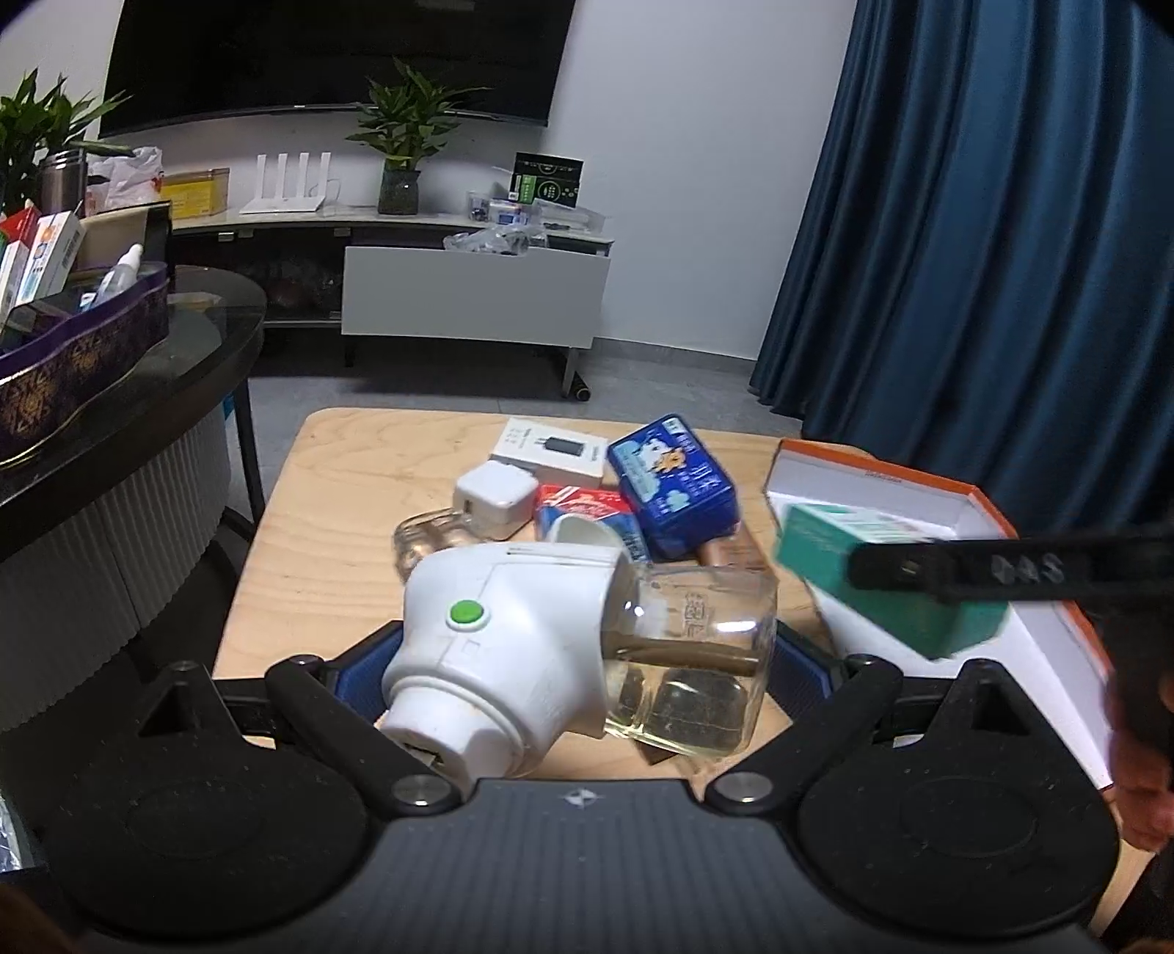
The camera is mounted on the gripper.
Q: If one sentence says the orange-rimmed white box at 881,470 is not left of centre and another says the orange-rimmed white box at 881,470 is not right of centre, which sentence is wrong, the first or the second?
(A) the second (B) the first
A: (A) the second
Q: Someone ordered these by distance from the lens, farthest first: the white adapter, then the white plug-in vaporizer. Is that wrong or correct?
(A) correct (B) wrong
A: (A) correct
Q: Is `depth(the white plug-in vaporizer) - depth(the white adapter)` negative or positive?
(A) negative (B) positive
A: (A) negative
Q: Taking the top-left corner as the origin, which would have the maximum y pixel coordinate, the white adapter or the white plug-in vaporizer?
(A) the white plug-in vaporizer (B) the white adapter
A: (A) the white plug-in vaporizer
